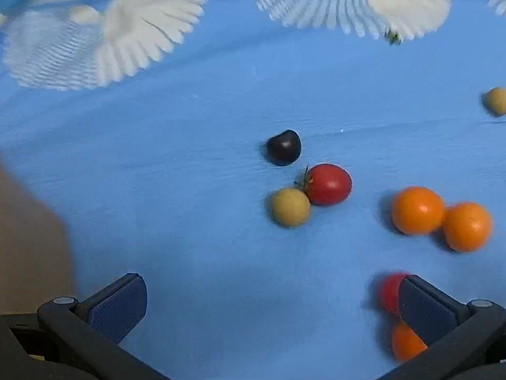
> If objects in the photo were listed from top to bottom, which of the dark plum or the yellow-green fruit at <290, 206> would come later?
The yellow-green fruit
> Is a small rightward camera yaw a good way to centre the red tomato at <329, 184>?
Yes
